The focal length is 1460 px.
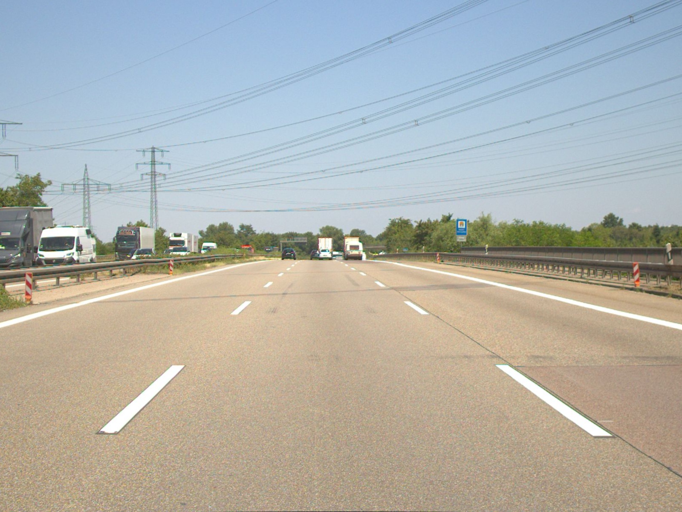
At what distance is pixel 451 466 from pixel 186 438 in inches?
89.4

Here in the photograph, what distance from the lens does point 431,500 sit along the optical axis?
8.66m

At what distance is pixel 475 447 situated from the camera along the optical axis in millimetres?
10881

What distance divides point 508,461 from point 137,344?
1108 centimetres

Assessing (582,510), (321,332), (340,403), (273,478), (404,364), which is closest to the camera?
(582,510)

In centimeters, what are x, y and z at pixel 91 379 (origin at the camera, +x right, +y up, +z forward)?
(-268, -132, 1568)

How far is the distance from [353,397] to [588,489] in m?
5.34

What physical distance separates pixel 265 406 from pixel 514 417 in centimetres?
231

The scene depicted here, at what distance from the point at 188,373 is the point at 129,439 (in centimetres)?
573

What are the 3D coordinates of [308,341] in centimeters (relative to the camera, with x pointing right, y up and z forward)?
(-48, -127, 2175)

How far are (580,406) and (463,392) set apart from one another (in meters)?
1.50

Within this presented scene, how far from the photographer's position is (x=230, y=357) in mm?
18845

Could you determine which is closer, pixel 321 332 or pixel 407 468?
pixel 407 468

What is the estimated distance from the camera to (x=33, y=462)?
9.89m

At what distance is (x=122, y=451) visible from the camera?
416 inches

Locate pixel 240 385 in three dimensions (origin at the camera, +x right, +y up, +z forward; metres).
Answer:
(-1.04, -1.33, 15.17)

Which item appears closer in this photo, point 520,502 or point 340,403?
point 520,502

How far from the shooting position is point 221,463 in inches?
393

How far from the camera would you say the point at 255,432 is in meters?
11.6

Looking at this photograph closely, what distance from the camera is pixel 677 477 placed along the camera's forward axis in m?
9.48

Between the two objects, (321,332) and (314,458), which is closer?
(314,458)

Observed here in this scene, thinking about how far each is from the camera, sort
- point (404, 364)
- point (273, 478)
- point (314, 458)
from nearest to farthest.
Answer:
point (273, 478), point (314, 458), point (404, 364)

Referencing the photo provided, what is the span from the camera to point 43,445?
35.3 ft
